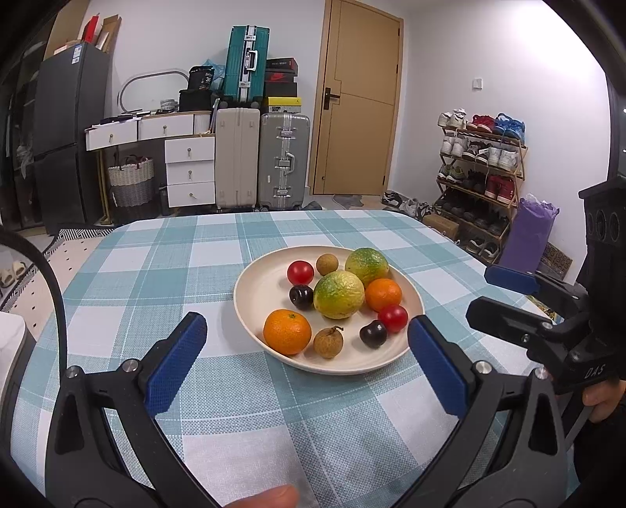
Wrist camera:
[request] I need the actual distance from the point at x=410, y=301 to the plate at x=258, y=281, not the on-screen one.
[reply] 0.22 m
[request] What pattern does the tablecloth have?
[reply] A checked pattern
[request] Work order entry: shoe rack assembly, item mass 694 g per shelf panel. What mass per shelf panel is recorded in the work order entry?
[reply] 694 g
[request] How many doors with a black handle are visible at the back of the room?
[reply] One door
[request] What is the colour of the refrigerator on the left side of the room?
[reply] The refrigerator is dark grey.
